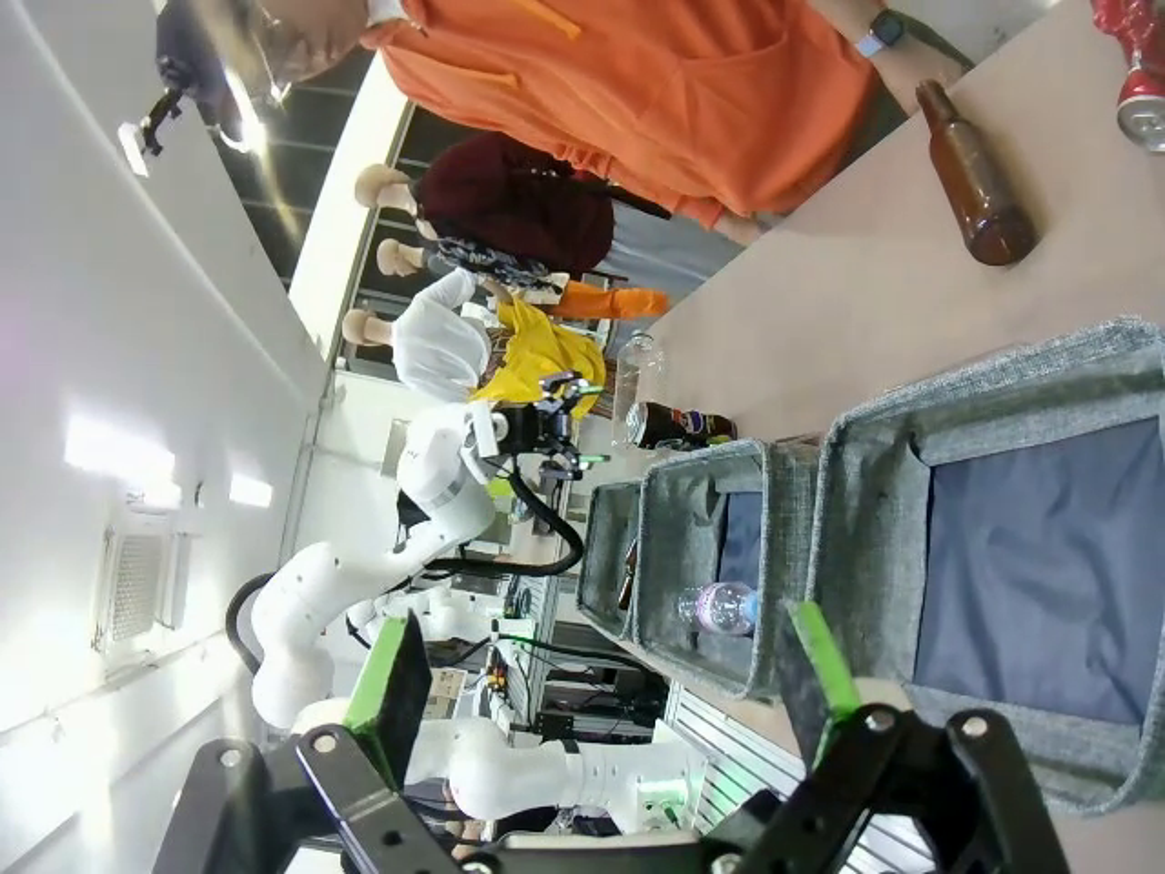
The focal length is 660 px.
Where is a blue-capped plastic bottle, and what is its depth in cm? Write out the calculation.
Position in the image: (721, 609)
Endpoints: (718, 583), (718, 632)
Apparent size = 632 − 583 = 49 px
Actual size ≈ 5.1 cm
Depth = focal length × actual size ÷ apparent size = 660 × 5.1 ÷ 49 = 68.7 cm
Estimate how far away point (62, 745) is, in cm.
178.6
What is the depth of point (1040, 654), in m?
0.307
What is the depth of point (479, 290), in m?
2.702
